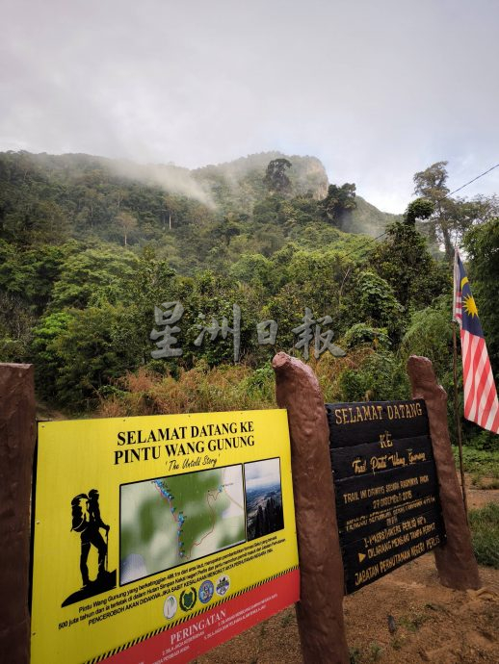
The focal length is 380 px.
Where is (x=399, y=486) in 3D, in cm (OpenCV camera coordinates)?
(115, 119, 292)

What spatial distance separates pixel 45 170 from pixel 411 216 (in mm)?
77645

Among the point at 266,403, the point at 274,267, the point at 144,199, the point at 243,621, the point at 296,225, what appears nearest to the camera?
the point at 243,621

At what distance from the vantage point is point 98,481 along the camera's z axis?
1534 millimetres

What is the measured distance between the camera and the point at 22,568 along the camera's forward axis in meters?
1.28

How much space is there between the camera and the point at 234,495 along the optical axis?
1.99 meters

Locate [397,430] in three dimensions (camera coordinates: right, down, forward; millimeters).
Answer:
(1176, 785, 3025)

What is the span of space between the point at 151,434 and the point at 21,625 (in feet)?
2.51

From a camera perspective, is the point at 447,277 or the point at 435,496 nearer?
the point at 435,496

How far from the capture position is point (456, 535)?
3248mm

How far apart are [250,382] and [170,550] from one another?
1074 cm

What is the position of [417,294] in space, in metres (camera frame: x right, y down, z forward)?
(7.42, -1.64, 16.78)

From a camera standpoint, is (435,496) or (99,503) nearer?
(99,503)

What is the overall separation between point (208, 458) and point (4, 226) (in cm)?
3529

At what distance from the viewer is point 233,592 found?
1906 mm

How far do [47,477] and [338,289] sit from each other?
1875 centimetres

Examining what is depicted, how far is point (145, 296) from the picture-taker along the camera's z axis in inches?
704

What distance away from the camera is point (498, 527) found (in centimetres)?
427

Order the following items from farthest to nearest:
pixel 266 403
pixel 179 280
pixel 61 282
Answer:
pixel 61 282 → pixel 179 280 → pixel 266 403

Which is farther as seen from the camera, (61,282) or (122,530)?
(61,282)

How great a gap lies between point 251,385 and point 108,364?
9342 mm

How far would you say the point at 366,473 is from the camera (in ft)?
8.75

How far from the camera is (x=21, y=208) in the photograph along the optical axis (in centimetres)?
3753
